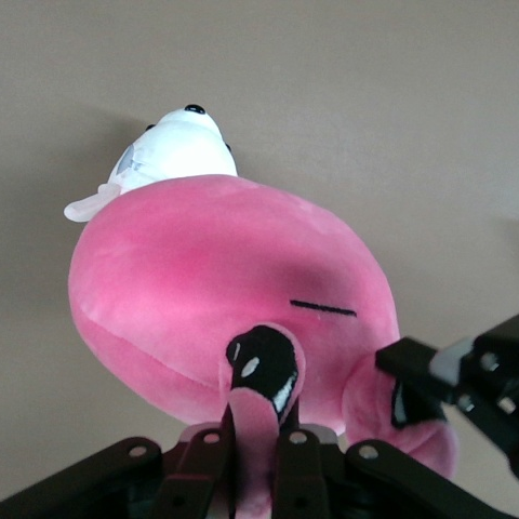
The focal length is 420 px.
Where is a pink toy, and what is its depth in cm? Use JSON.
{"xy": [221, 292], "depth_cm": 17.8}
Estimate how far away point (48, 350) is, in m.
0.464
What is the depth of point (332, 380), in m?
0.171
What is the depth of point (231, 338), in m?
0.157
